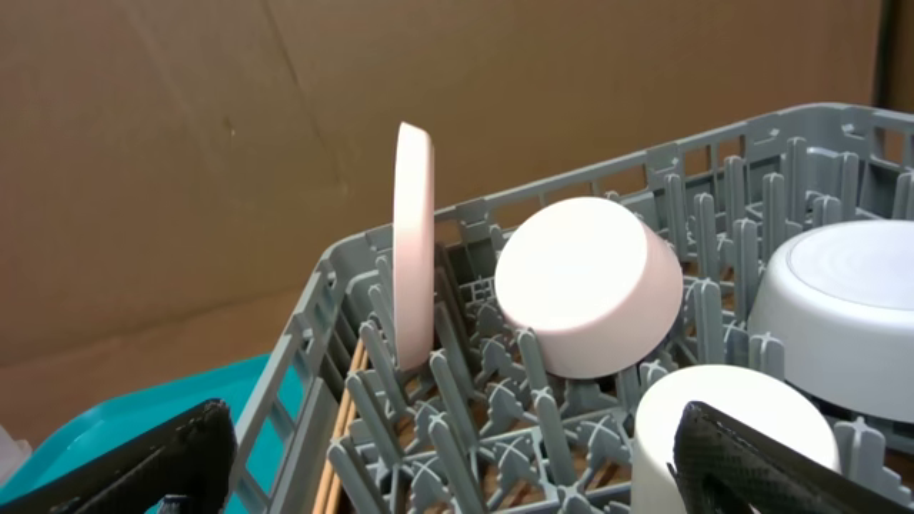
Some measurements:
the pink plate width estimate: 0.023m.
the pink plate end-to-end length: 0.159m.
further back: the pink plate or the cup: The pink plate.
